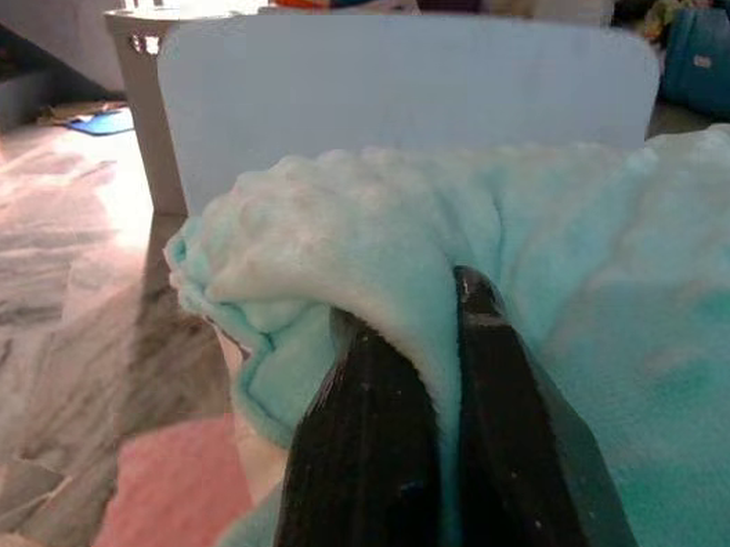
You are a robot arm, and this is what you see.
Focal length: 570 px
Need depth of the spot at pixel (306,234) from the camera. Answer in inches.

about 3.9 inches

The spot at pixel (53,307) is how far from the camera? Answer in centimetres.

about 126.0 centimetres

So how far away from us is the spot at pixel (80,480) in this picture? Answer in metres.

about 0.866 metres

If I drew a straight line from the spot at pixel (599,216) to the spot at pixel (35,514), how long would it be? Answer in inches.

about 37.0 inches

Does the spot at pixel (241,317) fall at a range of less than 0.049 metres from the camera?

no

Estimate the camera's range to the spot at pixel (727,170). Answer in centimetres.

about 15.4 centimetres

